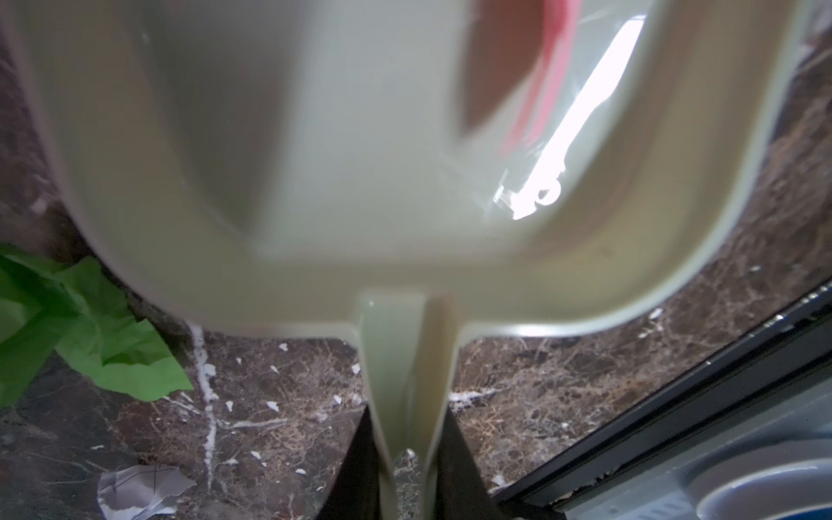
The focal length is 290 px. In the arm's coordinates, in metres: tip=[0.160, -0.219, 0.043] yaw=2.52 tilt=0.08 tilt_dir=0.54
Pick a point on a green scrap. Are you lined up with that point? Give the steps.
Green scrap: pixel (65, 311)
Where the gripper would land: (407, 332)
Gap right in the image ≈ -0.120 m
Gap up in the image ≈ 0.022 m
Image right, in the arm's axes = (cos(yaw), sin(yaw)) = (cos(2.52), sin(2.52)) = (-0.813, 0.582)
Image up, in the arm's axes = (-sin(yaw), cos(yaw)) = (-0.582, -0.813)
Move = gap right · image right + gap up · image up = -0.120 · (-0.813, 0.582) + 0.022 · (-0.582, -0.813) = (0.085, -0.088) m
New position = tip + move = (0.160, -0.219) + (0.085, -0.088) = (0.245, -0.307) m
Distance to move = √(0.085² + (-0.088)²) = 0.122 m
Lined up (within 0.02 m)? 0.122 ≥ 0.02, so no
